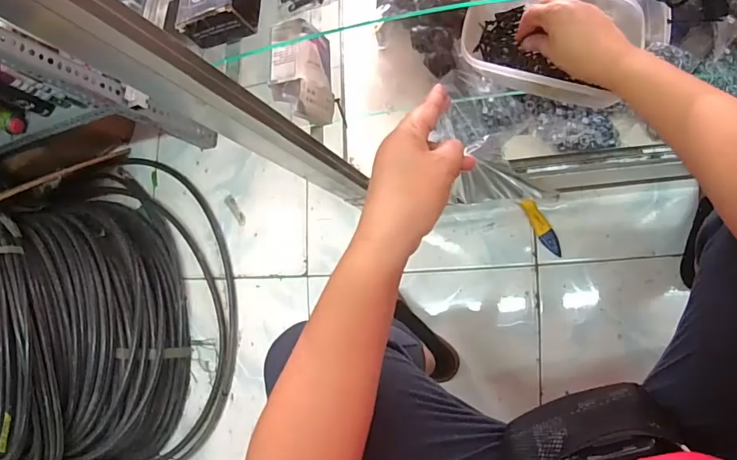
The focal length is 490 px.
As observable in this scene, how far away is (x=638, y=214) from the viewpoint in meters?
0.721

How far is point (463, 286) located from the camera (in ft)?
2.619

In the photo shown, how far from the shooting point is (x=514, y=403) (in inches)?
29.71

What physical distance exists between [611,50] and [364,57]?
46.5cm

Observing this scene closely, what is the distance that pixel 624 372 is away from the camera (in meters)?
0.704

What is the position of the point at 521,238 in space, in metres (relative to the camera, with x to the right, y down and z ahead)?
(0.251, 0.015, 0.777)

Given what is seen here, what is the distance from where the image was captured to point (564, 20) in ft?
1.231

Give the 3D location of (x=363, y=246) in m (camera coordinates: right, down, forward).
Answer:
(-0.003, 0.011, 0.315)

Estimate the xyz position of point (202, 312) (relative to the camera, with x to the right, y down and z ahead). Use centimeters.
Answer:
(-34.8, 17.1, 97.6)

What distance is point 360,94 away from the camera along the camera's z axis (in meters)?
0.753

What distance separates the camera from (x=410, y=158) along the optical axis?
1.068ft

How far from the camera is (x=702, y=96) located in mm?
283

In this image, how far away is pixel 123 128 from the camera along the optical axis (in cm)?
112.4

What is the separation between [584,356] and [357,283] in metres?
0.572

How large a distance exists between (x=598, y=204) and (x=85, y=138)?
3.819ft

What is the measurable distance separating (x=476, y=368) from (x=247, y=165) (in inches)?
23.71

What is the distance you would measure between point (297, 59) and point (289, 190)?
475 mm

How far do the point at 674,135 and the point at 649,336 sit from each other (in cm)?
52.3
